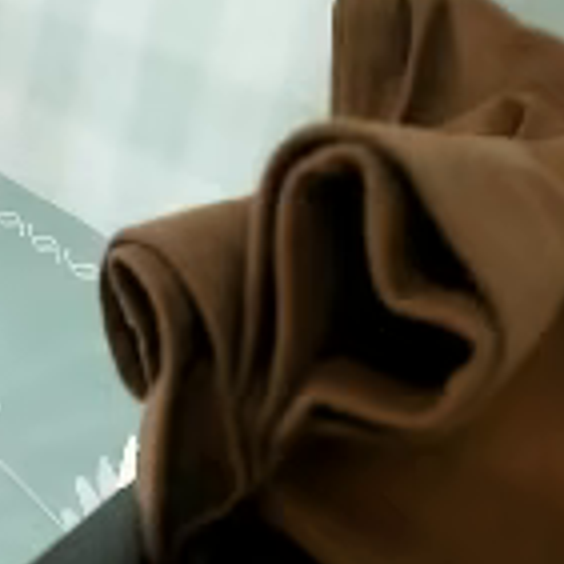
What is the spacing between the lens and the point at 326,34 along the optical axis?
295mm

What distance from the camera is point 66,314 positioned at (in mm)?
396

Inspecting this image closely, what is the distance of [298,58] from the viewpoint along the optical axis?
0.992ft

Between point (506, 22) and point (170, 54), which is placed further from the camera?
point (170, 54)

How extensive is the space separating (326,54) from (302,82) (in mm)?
12

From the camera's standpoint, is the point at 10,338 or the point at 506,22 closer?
the point at 506,22

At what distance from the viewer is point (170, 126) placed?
0.347 metres

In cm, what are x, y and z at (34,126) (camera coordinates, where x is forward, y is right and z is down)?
(41.1, -11.3, -7.2)

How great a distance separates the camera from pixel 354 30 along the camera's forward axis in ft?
0.901

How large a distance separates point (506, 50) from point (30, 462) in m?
0.284

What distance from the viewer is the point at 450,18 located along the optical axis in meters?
0.261

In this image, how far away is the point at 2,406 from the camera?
0.437 metres

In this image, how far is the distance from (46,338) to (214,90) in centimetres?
14.8

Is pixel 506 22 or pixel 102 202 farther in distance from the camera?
pixel 102 202

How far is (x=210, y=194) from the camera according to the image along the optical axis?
1.087 feet

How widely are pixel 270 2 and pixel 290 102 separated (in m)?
0.035

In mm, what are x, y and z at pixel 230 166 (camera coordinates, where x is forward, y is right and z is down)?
(324, -18, -41)

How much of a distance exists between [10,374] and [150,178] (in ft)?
0.459

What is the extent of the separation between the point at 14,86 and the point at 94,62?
0.209 feet

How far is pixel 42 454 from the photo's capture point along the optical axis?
0.414m

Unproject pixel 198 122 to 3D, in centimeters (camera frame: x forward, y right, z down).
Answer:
(33.6, -3.1, -5.8)
